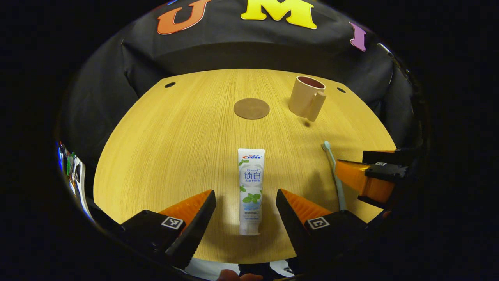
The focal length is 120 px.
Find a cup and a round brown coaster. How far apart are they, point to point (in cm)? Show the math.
Cup: at (307, 97), depth ≈ 24.7 cm
Round brown coaster: at (251, 109), depth ≈ 30.2 cm
Difference across the image ≈ 13.1 cm
Depth difference = 30.2 - 24.7 = 5.5 cm
Total distance = √(difference across the image² + depth difference²) = √(13.1² + 5.5²) = 14.2 cm
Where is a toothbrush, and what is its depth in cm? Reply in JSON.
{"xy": [340, 191], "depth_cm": 17.2}
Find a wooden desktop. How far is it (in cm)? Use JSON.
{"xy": [175, 140], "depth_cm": 23.5}
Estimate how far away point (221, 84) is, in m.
0.389
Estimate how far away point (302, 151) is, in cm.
23.1
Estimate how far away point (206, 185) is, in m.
0.184
